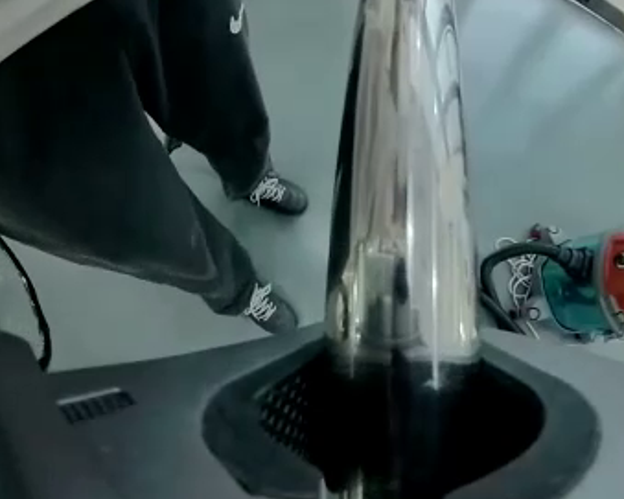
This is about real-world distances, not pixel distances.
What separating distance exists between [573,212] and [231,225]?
1262 millimetres

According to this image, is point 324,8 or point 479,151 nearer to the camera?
point 479,151

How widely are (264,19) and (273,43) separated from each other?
0.585 feet

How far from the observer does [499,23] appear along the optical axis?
934 millimetres

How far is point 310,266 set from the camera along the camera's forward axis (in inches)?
33.74

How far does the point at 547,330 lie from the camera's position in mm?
738

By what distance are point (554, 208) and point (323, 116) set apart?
3.143 feet

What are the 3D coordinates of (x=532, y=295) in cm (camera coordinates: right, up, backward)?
(68.2, -18.2, -71.7)

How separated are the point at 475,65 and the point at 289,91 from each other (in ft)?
2.71

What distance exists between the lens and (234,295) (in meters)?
0.70

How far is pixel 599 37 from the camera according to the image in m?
0.88

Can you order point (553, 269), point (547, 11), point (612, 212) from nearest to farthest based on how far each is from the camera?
point (553, 269)
point (612, 212)
point (547, 11)

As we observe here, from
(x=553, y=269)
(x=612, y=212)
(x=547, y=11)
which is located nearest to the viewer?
(x=553, y=269)

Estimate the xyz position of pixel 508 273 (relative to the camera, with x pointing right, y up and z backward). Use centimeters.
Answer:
(62.7, -10.5, -76.9)

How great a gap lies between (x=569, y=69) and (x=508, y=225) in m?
1.12

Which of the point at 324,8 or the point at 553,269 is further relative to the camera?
the point at 324,8

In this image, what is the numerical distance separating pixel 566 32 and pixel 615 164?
99.2 cm

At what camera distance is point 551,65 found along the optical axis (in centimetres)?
87.5

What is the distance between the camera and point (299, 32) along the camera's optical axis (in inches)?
39.40

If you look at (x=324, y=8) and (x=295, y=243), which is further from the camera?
(x=324, y=8)

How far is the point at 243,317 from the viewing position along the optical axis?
852 mm

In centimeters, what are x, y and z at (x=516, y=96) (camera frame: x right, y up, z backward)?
(85.9, 65.6, -86.6)

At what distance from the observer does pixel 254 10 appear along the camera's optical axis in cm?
104.6
